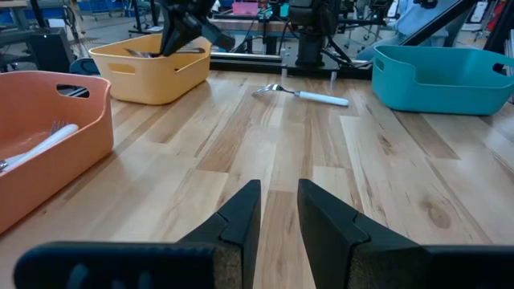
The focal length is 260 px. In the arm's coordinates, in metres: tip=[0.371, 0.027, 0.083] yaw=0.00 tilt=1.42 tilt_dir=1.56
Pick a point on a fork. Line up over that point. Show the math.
Fork: at (307, 95)
Going straight down, the gripper lands: below the picture
Gap right in the picture ≈ 0.077 m
Gap up in the picture ≈ 0.355 m
Picture right, in the arm's axes = (cos(yaw), sin(yaw)) = (cos(0.00), sin(0.00)) = (1.000, 0.000)
Picture up, in the arm's axes = (-sin(yaw), cos(yaw)) = (0.000, 1.000)
Move = gap right × picture right + gap up × picture up = 0.077 × (1.000, 0.000) + 0.355 × (0.000, 1.000) = (0.077, 0.355) m
Goal = tip + move = (0.371, 0.027) + (0.077, 0.355) = (0.448, 0.382) m
Distance to move = √(0.077² + 0.355²) = 0.363 m
Already lined up (within 0.02 m)? 0.363 ≥ 0.02, so no
